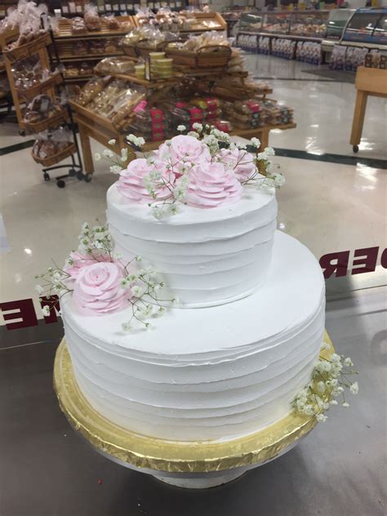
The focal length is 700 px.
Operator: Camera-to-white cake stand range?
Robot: Looks like 77.1 cm.
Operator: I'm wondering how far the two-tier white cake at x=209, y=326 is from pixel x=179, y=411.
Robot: The distance is about 9.9 cm.
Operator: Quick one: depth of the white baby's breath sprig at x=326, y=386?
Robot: Depth: 81.8 cm.
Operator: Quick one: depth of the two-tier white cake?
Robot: Roughly 77.0 cm.
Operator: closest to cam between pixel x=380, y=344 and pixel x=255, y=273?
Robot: Pixel x=255, y=273 sits closer.
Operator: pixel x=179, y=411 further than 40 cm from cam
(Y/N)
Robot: Y
